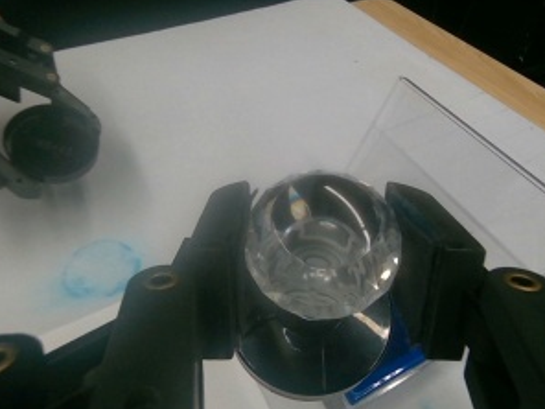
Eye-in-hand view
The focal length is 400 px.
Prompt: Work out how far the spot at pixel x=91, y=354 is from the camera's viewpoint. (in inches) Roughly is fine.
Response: ~3 inches

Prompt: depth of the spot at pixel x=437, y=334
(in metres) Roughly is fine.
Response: ~0.08 metres

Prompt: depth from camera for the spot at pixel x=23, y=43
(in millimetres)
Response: ~268 millimetres

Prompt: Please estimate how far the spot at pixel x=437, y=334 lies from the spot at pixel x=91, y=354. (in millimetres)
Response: ~64 millimetres

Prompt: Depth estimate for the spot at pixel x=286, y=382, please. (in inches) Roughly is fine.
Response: ~4 inches

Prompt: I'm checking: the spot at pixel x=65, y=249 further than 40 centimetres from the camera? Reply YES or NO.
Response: NO

